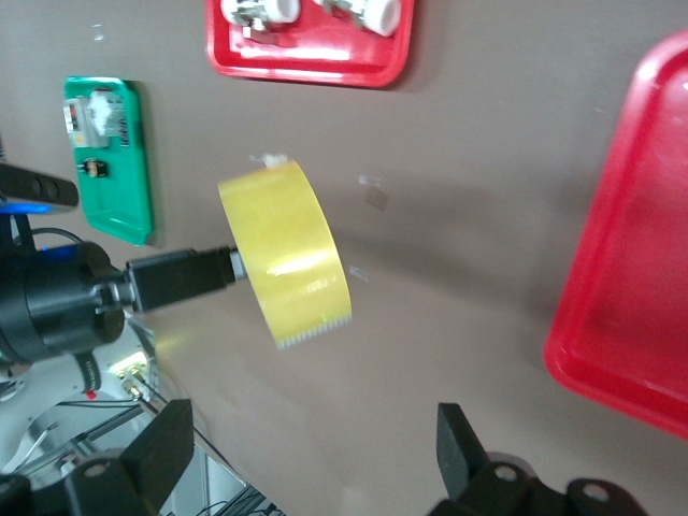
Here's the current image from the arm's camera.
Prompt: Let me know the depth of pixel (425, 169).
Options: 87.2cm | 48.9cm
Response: 48.9cm

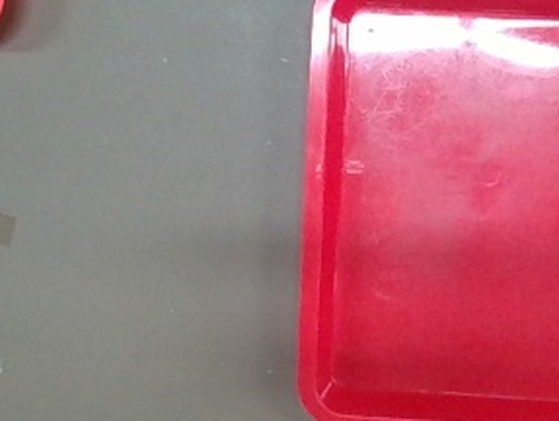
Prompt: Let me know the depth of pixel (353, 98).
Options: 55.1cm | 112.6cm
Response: 55.1cm

